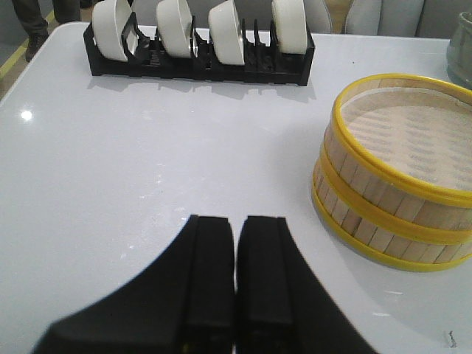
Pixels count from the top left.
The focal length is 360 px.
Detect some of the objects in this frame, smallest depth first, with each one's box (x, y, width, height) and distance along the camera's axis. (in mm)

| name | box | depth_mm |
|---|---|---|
| round wooden basket | [312, 74, 160, 197] | 343 |
| white cup | [91, 0, 47, 62] | 616 |
| white cup | [271, 0, 37, 54] | 618 |
| white cup | [208, 0, 37, 66] | 622 |
| white cup | [156, 0, 36, 58] | 624 |
| black dish rack | [83, 13, 232, 73] | 697 |
| gray chair | [343, 0, 129, 38] | 961 |

